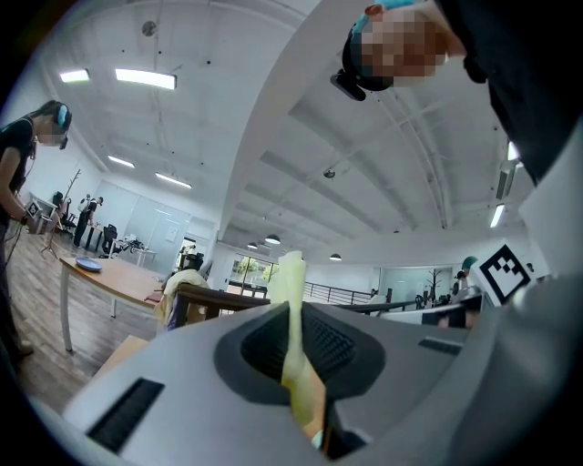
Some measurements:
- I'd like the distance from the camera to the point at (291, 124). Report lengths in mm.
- It's about 2069 millimeters away.
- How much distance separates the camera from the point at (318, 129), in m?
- It's roughly 1.955 meters from the lens.
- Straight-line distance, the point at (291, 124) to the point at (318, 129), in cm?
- It comes to 50.4 centimeters.
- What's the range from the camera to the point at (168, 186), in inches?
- 141.4 inches or so.
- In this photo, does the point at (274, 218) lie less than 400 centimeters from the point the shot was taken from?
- nope
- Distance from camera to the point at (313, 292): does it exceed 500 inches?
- nope
